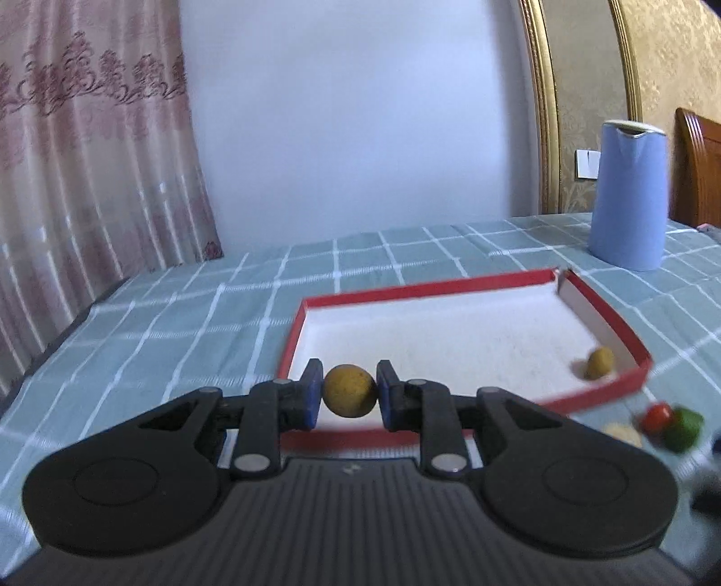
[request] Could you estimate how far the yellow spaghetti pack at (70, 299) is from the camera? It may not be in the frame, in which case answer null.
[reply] null
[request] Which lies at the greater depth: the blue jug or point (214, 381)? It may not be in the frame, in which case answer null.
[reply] the blue jug
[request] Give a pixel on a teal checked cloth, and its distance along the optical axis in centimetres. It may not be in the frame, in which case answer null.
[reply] (180, 334), 39.1cm
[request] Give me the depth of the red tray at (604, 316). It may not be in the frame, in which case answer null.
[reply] approx. 27.1cm
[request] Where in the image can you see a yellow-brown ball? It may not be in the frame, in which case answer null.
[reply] (349, 397)
